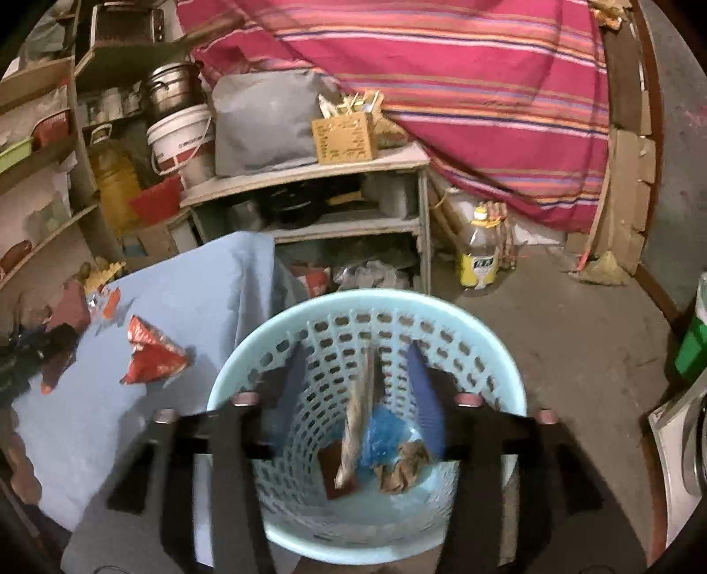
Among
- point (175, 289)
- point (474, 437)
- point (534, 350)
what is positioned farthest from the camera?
point (534, 350)

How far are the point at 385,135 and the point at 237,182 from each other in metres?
0.488

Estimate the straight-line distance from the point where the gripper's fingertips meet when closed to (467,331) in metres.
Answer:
0.146

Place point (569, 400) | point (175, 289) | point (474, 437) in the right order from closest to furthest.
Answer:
point (474, 437) < point (175, 289) < point (569, 400)

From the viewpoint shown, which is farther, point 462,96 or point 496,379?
point 462,96

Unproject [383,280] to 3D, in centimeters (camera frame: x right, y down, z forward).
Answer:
(10.5, 0.0, 93.9)

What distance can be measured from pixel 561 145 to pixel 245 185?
1.216 meters

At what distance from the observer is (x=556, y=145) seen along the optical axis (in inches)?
31.09

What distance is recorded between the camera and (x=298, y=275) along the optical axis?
1.003 meters

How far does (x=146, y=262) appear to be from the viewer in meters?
0.769

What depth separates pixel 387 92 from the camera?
2.604ft

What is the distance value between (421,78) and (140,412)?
111.4 cm

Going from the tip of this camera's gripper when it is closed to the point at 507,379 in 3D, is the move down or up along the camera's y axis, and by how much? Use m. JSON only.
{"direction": "down", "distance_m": 0.041}

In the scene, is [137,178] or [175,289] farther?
[137,178]

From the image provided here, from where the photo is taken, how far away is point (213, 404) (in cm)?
18.6

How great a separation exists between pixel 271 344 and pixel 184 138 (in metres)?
0.985

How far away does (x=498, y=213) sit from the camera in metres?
0.891

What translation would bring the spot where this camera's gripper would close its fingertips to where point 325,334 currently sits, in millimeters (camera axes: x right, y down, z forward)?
(-32, 23, 168)

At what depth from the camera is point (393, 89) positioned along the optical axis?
0.783m

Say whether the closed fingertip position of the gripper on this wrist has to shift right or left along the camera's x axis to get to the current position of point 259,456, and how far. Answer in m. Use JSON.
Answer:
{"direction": "left", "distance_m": 0.028}

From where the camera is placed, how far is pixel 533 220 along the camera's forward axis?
3.441 ft

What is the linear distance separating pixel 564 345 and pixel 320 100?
1102 millimetres

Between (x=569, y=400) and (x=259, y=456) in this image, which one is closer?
(x=259, y=456)

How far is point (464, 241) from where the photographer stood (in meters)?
0.939

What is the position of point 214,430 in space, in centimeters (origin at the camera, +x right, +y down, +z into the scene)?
(-3.8, 4.1, 6.0)

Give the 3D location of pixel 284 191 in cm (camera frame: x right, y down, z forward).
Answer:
(-22.9, -29.6, 85.8)

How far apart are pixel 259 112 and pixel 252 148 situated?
0.125 metres
